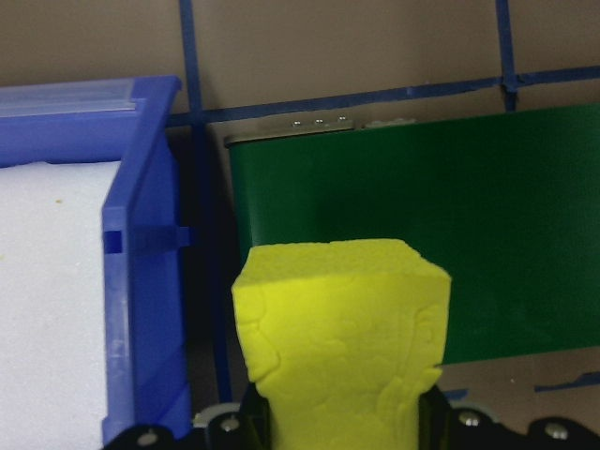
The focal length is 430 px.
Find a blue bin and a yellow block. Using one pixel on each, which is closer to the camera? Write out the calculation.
Blue bin: pixel (95, 121), depth ≈ 27.4 cm
Yellow block: pixel (342, 321), depth ≈ 12.0 cm
Compare the depths: 12.0 < 27.4
Closer: yellow block
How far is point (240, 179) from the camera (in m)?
0.267
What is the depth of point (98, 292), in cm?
30.4
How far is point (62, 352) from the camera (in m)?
0.304
